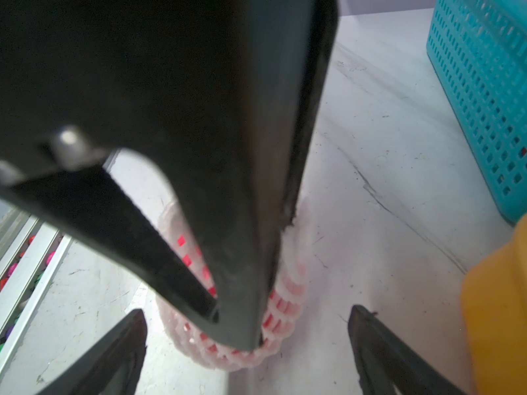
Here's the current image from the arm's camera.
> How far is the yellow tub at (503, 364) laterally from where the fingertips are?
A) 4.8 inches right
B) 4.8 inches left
A) 4.8 inches right
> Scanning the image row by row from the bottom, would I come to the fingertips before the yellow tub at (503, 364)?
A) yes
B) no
B) no
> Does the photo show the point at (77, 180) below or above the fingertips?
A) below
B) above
B) above
